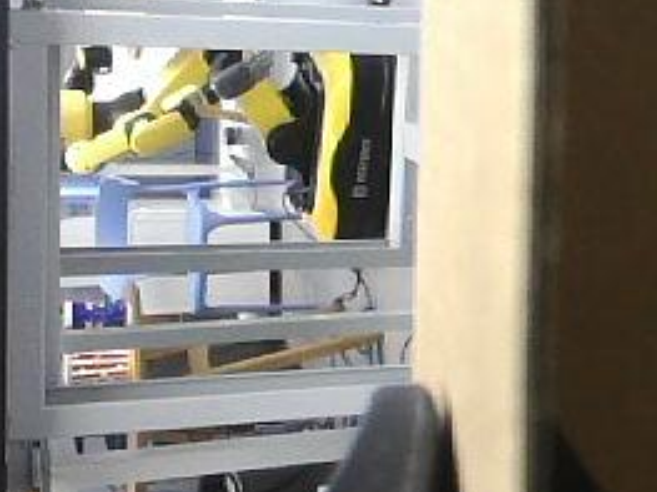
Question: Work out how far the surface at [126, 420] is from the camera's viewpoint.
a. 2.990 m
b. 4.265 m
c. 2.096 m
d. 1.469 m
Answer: c. 2.096 m

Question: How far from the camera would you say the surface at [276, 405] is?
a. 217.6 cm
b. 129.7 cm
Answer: a. 217.6 cm

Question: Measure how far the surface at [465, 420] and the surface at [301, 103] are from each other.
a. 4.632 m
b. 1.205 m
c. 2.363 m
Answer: a. 4.632 m

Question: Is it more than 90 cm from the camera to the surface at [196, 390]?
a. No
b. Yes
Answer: b. Yes

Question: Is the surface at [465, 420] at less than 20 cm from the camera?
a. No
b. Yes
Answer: b. Yes

